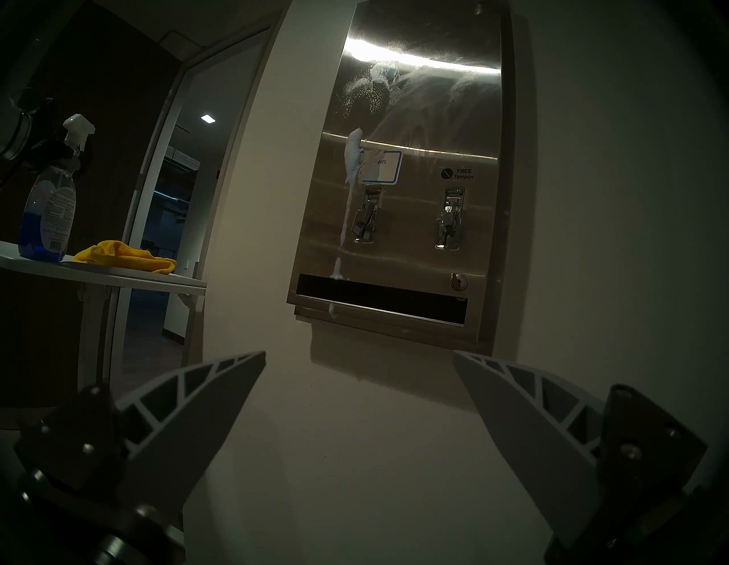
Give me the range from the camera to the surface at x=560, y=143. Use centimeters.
36.5
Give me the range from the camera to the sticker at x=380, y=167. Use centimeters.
42.5
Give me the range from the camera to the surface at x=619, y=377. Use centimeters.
29.5
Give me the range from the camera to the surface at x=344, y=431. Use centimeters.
44.4
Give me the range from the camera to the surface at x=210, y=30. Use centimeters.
139.3
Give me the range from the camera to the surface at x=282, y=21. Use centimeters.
80.4
